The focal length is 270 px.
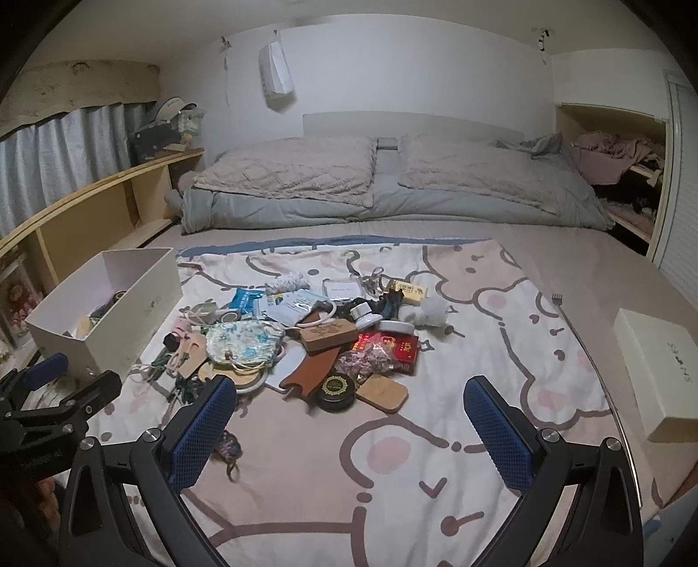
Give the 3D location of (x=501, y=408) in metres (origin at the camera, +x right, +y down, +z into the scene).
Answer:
(0.053, 0.038, 0.079)

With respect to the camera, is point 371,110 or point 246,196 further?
point 371,110

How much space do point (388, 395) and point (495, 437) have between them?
236 millimetres

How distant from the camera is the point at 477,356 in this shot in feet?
1.150

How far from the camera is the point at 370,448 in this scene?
0.252 meters

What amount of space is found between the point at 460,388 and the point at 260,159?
0.995 m

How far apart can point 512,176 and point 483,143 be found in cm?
30.0

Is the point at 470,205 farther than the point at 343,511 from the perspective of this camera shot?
Yes

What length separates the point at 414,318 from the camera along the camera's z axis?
1.325ft

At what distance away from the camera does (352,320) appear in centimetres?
41.1

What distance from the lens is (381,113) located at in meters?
1.030

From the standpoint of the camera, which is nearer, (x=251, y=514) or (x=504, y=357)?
(x=251, y=514)

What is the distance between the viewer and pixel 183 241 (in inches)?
31.62

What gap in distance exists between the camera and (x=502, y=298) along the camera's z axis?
46.2cm

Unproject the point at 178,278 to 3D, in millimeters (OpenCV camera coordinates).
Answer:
(-377, -48, 503)

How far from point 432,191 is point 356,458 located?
88.1cm

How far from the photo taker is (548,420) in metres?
0.238
